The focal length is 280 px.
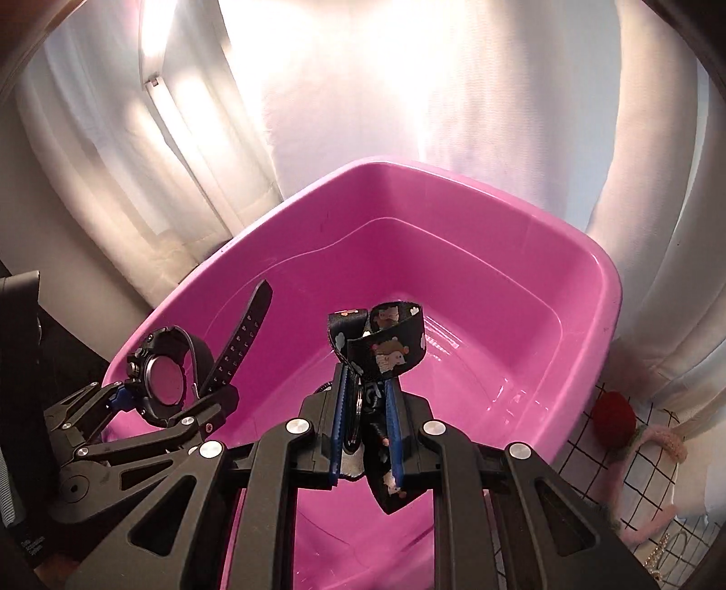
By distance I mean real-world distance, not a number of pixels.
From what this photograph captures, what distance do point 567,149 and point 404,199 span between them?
0.158 metres

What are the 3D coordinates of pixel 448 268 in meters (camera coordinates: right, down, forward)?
(0.084, -0.042, 0.267)

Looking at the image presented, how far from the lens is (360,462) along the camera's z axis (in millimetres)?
94

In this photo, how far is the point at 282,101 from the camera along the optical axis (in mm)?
226

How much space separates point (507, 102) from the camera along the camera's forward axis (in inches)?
4.73

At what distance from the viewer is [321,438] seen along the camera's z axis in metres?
0.076

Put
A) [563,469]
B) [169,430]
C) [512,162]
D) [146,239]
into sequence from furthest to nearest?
[146,239], [563,469], [512,162], [169,430]

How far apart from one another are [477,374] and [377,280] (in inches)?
6.42

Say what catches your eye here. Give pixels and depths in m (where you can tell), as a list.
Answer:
- gold chain [659,555]
- pink fuzzy headband [663,435]
- red pompom [615,418]
- tub [453,181]: 0.193 m
- checked cloth [635,477]

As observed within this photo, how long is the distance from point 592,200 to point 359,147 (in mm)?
257

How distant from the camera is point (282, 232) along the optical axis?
0.233m

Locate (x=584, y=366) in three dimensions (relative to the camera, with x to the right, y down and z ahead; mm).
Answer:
(102, 26, 98)

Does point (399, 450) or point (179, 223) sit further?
point (179, 223)

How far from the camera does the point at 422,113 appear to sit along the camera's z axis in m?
0.190

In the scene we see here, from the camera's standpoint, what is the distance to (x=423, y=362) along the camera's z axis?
1.032 ft

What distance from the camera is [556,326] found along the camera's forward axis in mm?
180

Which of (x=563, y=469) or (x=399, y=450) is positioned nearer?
(x=399, y=450)

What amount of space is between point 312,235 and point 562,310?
224 millimetres
